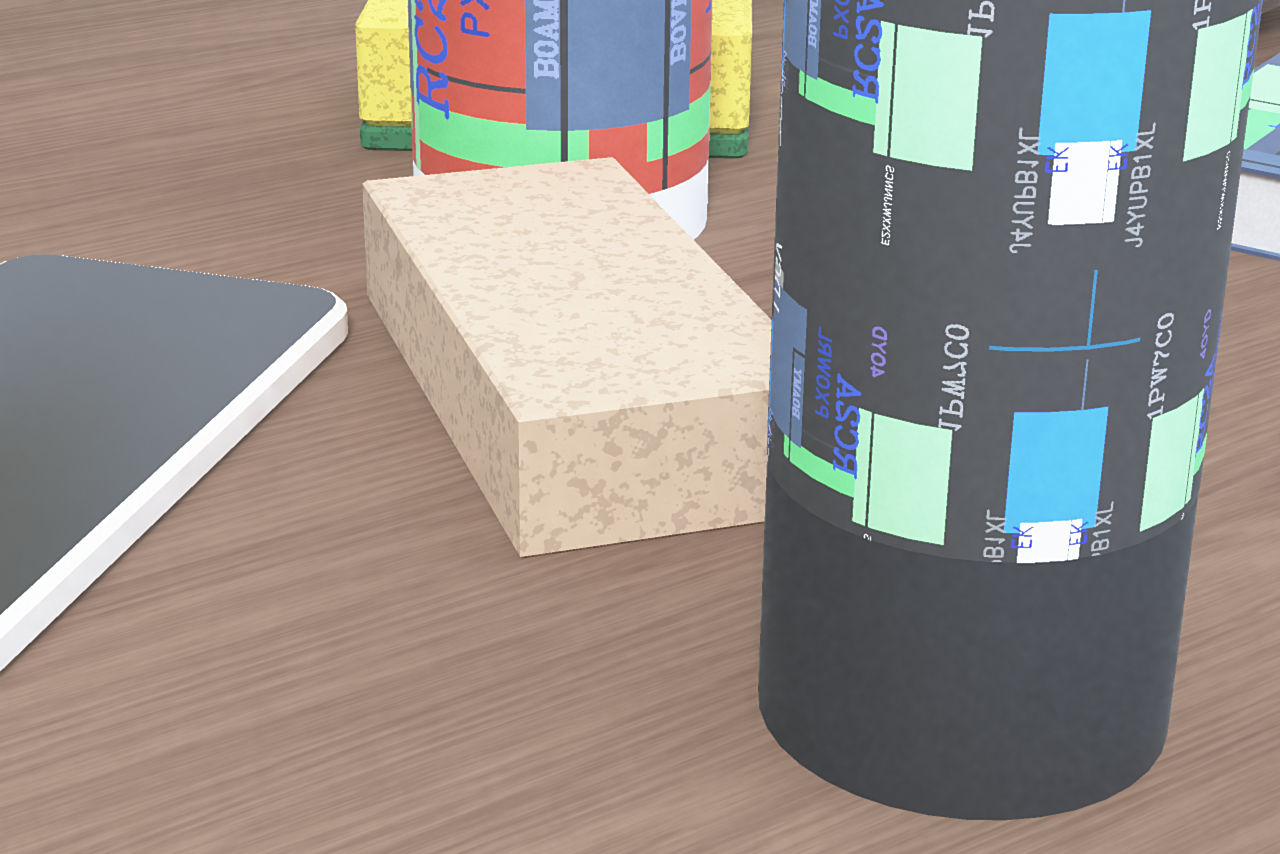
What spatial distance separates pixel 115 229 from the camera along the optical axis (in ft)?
1.692

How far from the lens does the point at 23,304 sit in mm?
454

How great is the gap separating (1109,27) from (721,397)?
0.125 m

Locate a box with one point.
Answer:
[575, 351]

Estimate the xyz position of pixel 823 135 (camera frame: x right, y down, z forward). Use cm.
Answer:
(2.3, -3.6, 28.7)

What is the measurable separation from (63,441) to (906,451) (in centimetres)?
17.0

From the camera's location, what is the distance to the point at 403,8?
56.1 cm

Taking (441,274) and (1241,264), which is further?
(1241,264)

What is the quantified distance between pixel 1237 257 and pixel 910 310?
24.3 cm

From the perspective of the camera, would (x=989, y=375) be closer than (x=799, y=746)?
Yes

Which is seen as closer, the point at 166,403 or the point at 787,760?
the point at 787,760

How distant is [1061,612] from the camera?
0.301 m

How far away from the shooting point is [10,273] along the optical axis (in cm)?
46.9

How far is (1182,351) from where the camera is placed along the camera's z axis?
29.3 cm

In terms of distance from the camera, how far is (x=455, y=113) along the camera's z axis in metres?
0.490

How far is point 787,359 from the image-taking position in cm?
30.7

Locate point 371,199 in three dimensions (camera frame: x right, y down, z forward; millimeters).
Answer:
(-54, -46, 463)

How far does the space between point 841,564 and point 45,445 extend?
158mm
